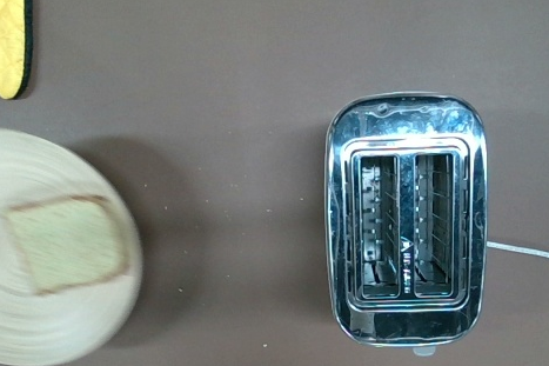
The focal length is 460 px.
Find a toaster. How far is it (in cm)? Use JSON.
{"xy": [406, 232], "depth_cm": 44.2}
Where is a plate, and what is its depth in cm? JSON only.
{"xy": [12, 320], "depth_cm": 63.4}
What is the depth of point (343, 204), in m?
0.438
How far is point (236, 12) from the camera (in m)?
0.583
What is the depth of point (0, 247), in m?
0.612
